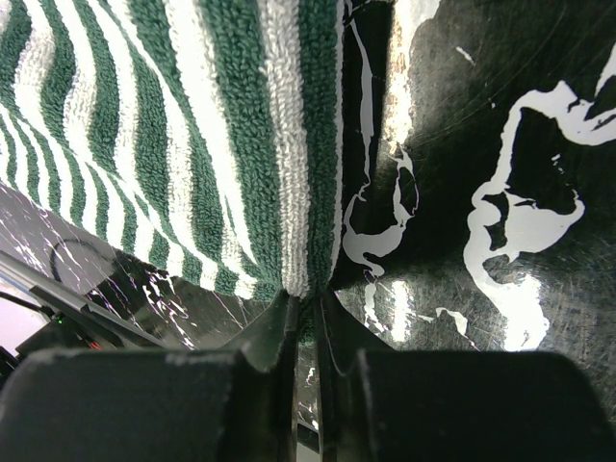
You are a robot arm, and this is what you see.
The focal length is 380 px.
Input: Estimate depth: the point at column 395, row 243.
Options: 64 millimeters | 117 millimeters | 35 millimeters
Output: 117 millimeters
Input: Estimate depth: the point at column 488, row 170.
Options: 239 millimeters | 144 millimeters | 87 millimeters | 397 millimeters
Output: 87 millimeters
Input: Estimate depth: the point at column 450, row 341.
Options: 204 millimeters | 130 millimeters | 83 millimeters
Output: 130 millimeters
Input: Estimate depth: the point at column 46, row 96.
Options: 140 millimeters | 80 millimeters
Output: 140 millimeters
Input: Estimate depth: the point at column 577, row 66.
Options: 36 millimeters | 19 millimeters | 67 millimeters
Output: 67 millimeters
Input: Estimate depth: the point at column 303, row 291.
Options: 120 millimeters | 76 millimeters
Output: 120 millimeters
